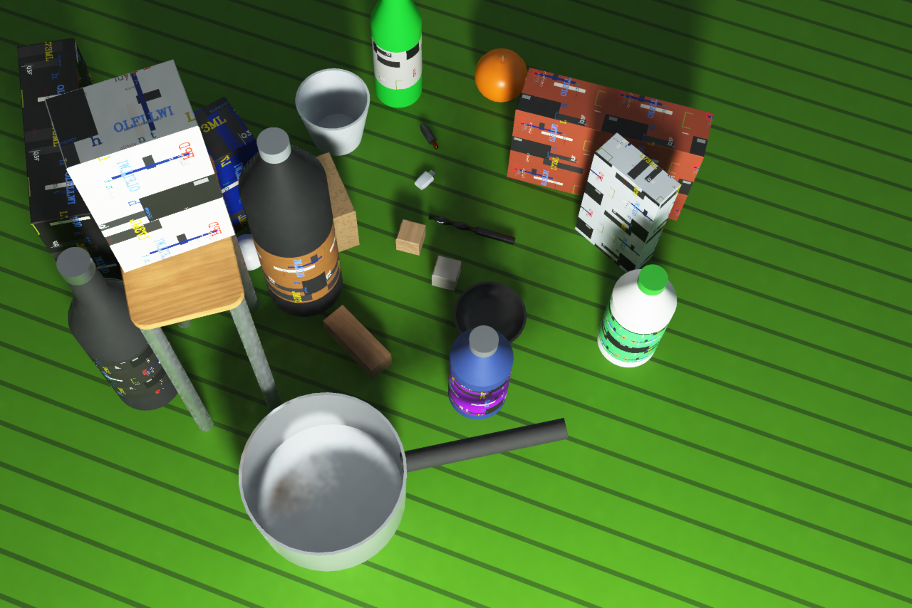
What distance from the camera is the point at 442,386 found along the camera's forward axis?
4.210ft

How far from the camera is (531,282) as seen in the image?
4.394 ft

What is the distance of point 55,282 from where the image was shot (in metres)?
1.324

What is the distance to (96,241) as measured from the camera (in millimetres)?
1101

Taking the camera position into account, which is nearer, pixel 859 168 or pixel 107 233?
pixel 107 233

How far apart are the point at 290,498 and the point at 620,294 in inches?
16.47

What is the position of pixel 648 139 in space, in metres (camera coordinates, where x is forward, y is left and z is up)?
(1.251, -0.213, 0.183)

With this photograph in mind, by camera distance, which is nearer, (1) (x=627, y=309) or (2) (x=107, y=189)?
(2) (x=107, y=189)

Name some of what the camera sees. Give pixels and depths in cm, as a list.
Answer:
- cup (333, 109): 141.6 cm

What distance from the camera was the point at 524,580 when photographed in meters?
1.197

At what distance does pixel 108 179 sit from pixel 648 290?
55.5 cm

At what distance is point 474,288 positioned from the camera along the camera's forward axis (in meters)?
1.315

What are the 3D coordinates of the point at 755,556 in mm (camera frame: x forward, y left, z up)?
(1213, -322, -272)

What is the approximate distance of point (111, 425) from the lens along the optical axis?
4.117 feet

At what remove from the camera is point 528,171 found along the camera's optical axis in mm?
1371

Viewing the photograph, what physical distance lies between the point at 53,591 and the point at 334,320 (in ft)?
1.354

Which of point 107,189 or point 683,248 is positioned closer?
point 107,189

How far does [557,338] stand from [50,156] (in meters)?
0.585
